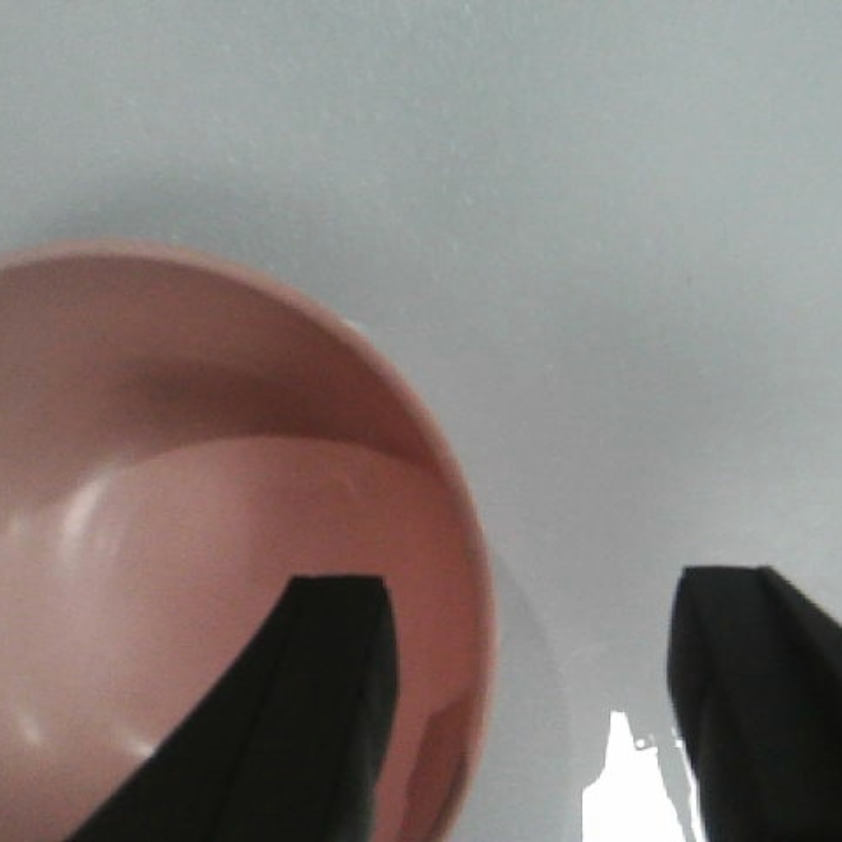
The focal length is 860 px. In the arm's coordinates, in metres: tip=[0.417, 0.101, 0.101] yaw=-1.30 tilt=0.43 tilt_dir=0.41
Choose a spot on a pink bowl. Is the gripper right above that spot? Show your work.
Pink bowl: pixel (183, 439)
Going straight down, the gripper lands at: (554, 564)
Offset right in the picture ≈ -0.078 m
Offset up in the picture ≈ 0.031 m
Picture right, in the arm's axes = (cos(yaw), sin(yaw)) = (cos(-1.30), sin(-1.30)) = (0.267, -0.964)
Picture up, in the arm's axes = (-sin(yaw), cos(yaw)) = (0.964, 0.267)
Move = offset right * picture right + offset up * picture up = -0.078 * (0.267, -0.964) + 0.031 * (0.964, 0.267) = (0.009, 0.083) m
New position = tip + move = (0.417, 0.101) + (0.009, 0.083) = (0.426, 0.184) m
Distance to move = sqrt(0.009^2 + 0.083^2) = 0.083 m
Lined up (within 0.02 m)? 0.083 >= 0.02, so no
